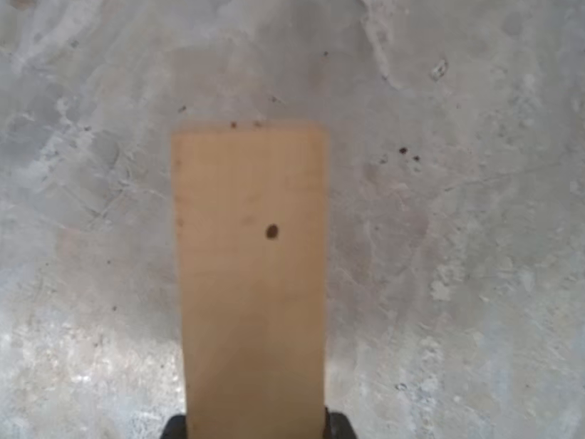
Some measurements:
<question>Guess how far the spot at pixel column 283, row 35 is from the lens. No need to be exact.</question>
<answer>0.11 m</answer>
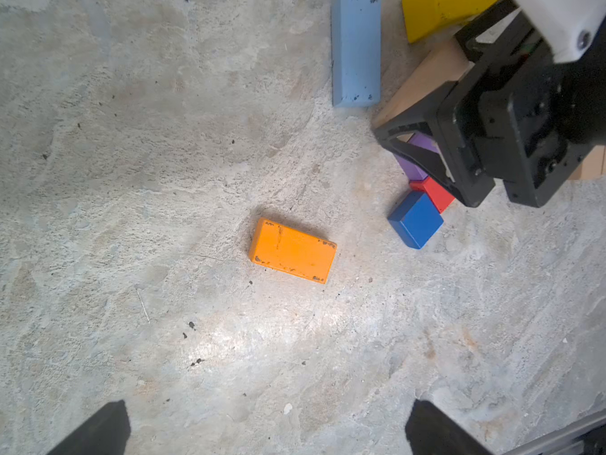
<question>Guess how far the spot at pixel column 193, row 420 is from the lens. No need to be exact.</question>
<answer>0.21 m</answer>
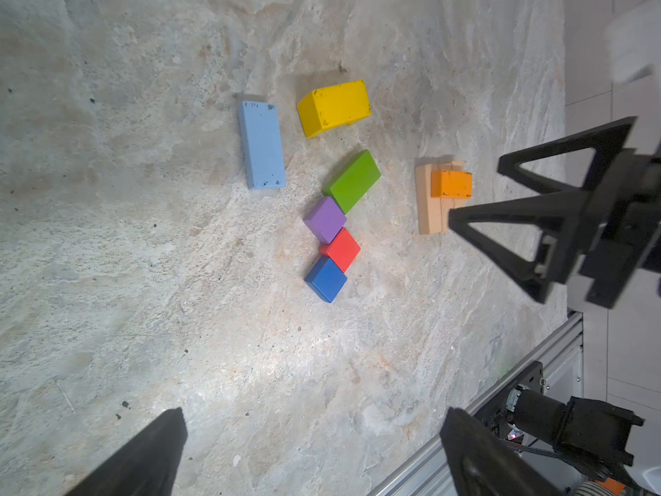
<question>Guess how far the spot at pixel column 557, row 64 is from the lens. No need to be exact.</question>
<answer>0.53 m</answer>
